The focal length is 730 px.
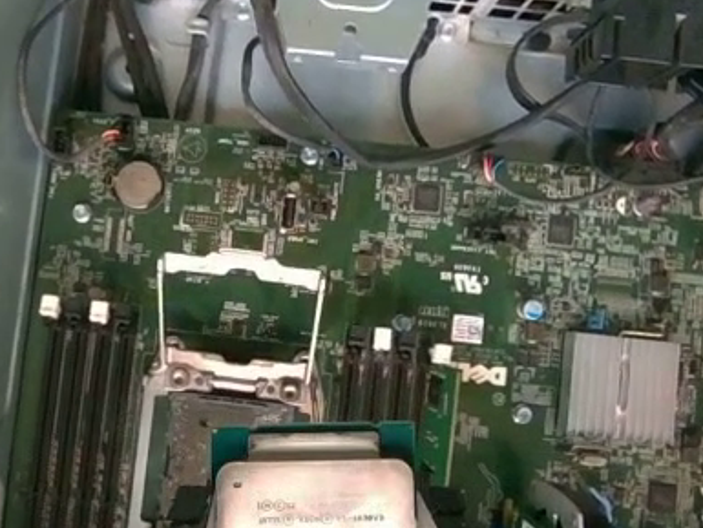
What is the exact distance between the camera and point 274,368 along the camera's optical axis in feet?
0.971

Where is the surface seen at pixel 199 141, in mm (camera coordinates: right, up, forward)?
(-65, 53, 306)

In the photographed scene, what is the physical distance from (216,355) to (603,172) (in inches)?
6.98

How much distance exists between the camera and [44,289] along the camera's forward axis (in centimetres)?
29.8

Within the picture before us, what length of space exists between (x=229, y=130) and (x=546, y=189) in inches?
5.44

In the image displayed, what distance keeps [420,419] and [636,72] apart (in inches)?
6.08

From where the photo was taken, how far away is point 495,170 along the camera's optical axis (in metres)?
0.298

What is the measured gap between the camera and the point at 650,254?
0.321 metres

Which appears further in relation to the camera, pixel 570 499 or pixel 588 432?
pixel 588 432

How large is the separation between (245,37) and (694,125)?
194mm

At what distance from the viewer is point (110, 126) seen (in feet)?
0.931

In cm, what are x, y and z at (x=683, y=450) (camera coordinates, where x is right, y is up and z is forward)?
(13.7, -7.7, 31.9)

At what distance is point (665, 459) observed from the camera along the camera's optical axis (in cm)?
31.9

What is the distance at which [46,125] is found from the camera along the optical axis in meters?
0.292

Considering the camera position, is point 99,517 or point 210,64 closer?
point 99,517

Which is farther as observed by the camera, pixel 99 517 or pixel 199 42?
pixel 199 42

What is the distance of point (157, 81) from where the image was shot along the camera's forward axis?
1.032 feet
